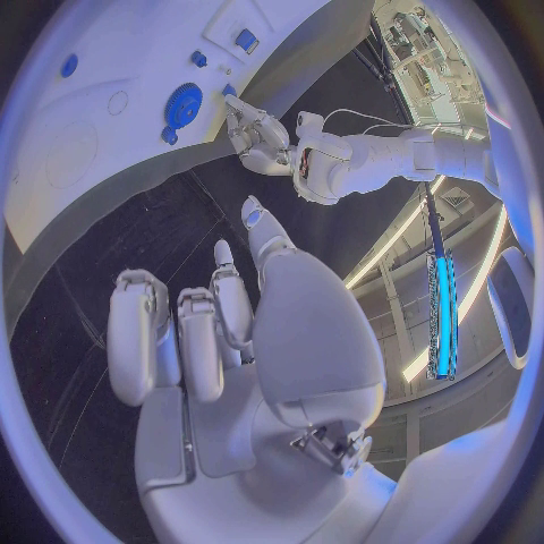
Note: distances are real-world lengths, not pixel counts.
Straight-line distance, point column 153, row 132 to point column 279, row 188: 33.9 inches.
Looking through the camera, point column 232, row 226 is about 41.2 inches away.
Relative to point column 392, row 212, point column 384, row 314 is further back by 42.5 inches.
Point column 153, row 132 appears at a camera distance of 5.7 inches.
